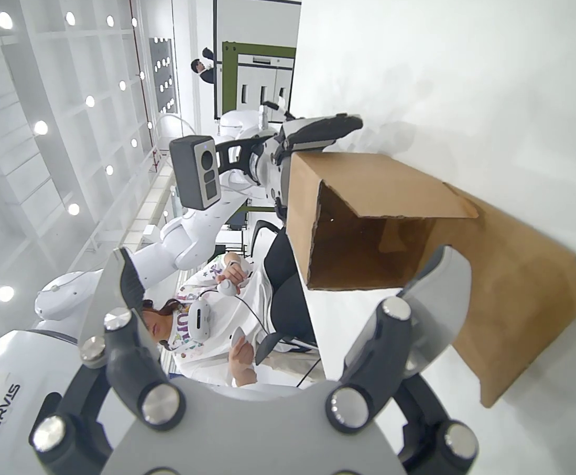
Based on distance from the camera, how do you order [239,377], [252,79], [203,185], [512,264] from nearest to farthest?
1. [512,264]
2. [203,185]
3. [239,377]
4. [252,79]

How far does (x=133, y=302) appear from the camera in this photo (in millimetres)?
91

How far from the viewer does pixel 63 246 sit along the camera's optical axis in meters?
4.002

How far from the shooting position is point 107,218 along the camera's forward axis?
495.6 centimetres

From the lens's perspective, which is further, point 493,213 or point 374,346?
point 493,213

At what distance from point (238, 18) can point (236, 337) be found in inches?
61.01

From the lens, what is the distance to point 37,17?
9.866 feet

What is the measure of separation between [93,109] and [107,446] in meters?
6.284

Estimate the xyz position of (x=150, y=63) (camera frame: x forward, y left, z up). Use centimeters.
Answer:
(532.0, 325.8, 414.5)

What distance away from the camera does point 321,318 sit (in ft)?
1.326

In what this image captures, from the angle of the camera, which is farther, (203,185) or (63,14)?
(63,14)

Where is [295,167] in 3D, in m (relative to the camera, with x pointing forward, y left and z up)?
(0.195, -0.006, 0.057)

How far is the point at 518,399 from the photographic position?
11.5 cm

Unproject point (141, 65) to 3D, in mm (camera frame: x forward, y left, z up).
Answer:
(5322, 3487, 4128)

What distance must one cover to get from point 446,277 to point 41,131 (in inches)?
221.49

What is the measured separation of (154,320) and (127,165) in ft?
19.758

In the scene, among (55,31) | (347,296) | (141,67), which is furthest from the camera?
(141,67)

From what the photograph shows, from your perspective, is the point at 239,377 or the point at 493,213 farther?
the point at 239,377

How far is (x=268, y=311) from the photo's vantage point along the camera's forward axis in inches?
36.32

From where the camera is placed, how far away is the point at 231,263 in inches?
36.83

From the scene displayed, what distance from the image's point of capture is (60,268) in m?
3.943

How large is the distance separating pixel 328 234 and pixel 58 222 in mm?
5514

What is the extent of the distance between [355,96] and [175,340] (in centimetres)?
103.2
